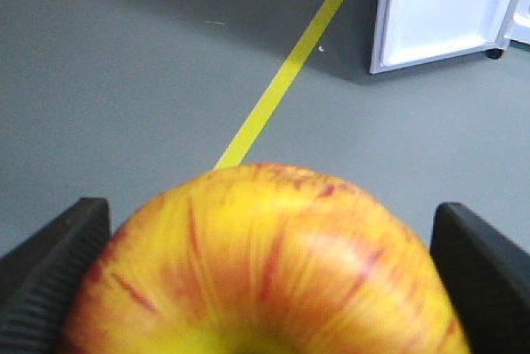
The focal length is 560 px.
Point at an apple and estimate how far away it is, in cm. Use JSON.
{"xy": [267, 278], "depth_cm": 8.7}
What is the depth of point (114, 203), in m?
1.40
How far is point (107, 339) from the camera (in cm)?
8.7
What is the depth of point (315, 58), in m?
1.64
